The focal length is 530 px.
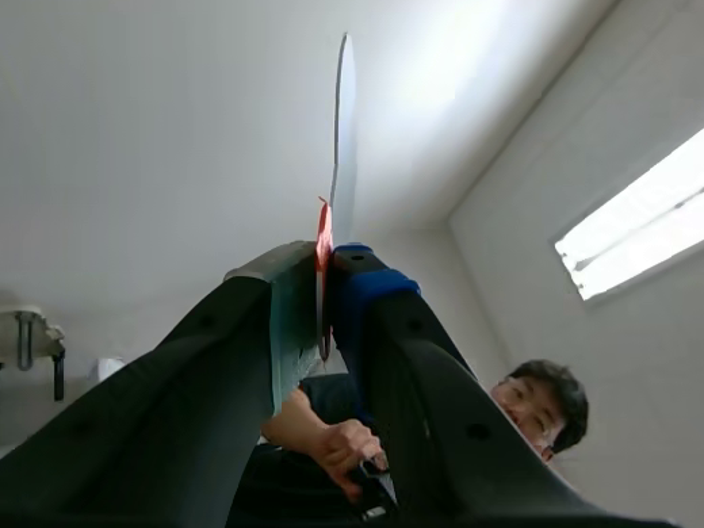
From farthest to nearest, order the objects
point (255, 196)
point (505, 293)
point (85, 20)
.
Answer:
point (505, 293) > point (255, 196) > point (85, 20)

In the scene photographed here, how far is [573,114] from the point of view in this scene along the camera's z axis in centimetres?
163.1

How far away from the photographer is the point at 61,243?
170.2 cm

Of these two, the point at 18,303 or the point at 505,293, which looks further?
the point at 505,293

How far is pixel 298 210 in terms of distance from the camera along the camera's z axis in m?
2.043

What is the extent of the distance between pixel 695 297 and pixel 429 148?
974 millimetres

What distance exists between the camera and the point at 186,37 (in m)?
1.106

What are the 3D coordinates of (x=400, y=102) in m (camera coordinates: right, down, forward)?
(0.145, -0.486, 1.571)

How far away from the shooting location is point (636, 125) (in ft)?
4.629

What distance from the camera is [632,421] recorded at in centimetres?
180.7

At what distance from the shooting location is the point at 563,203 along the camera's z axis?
1.802m

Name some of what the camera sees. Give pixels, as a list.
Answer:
- flat white paddle [343, 130]

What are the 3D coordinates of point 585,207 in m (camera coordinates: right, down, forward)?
(0.774, -0.186, 1.711)

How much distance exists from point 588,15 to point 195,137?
113.2 cm

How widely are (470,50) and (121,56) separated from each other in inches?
34.74

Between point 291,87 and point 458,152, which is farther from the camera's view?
point 458,152

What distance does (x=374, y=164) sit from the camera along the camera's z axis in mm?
1894

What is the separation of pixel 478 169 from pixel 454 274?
0.668m
